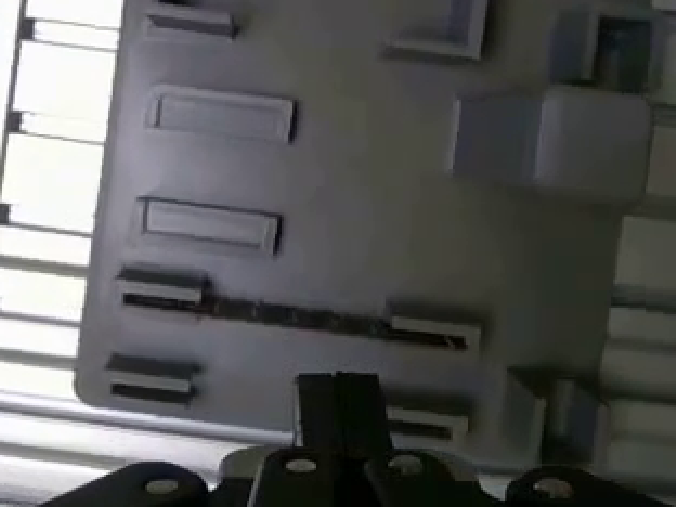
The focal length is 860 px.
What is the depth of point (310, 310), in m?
0.354
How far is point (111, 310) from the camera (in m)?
0.352
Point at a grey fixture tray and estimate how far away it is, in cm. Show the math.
Pixel: (343, 135)
Edges: (107, 155), (618, 227)
Apparent span = sqrt((618 - 107)^2 + (227 - 155)^2) = 516 px
Actual span: about 21.4 cm
Distance = focal length * actual span / apparent span = 860 * 21.4 / 516 = 35.7 cm
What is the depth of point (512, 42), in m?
0.354
